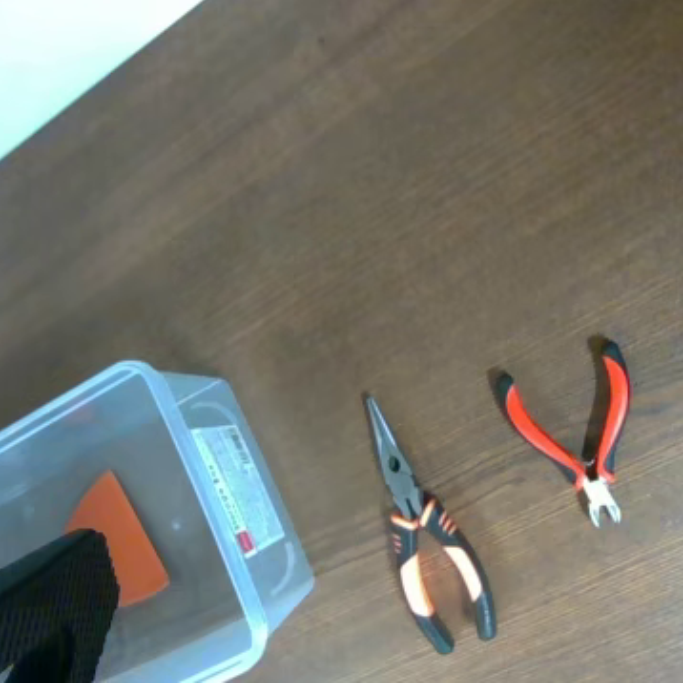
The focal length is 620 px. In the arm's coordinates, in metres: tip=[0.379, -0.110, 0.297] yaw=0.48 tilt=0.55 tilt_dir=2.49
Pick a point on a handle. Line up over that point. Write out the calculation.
Handle: pixel (523, 424)
Where the gripper would land: (532, 425)
Offset right in the picture ≈ -0.005 m
Offset up in the picture ≈ 0.001 m
Picture right, in the arm's axes = (cos(yaw), sin(yaw)) = (cos(0.48), sin(0.48)) = (0.887, 0.462)
Picture up, in the arm's axes = (-sin(yaw), cos(yaw)) = (-0.462, 0.887)
Move = offset right × picture right + offset up × picture up = -0.005 × (0.887, 0.462) + 0.001 × (-0.462, 0.887) = (-0.005, -0.001) m
New position = tip + move = (0.379, -0.110) + (-0.005, -0.001) = (0.374, -0.111) m
Length of the move = √((-0.005)² + (-0.001)²) = 0.005 m
Already lined up (within 0.02 m)? 0.005 < 0.02, so yes
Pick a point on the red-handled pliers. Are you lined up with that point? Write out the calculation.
Red-handled pliers: pixel (592, 472)
Where the gripper would land: (532, 425)
Offset right in the picture ≈ 0.035 m
Offset up in the picture ≈ -0.027 m
Picture right, in the arm's axes = (cos(yaw), sin(yaw)) = (cos(0.48), sin(0.48)) = (0.887, 0.462)
Picture up, in the arm's axes = (-sin(yaw), cos(yaw)) = (-0.462, 0.887)
Move = offset right × picture right + offset up × picture up = 0.035 × (0.887, 0.462) + (-0.027) × (-0.462, 0.887) = (0.044, -0.008) m
New position = tip + move = (0.379, -0.110) + (0.044, -0.008) = (0.423, -0.118) m
Length of the move = √(0.044² + (-0.008)²) = 0.045 m
Lined up (within 0.02 m)? 0.045 ≥ 0.02, so no
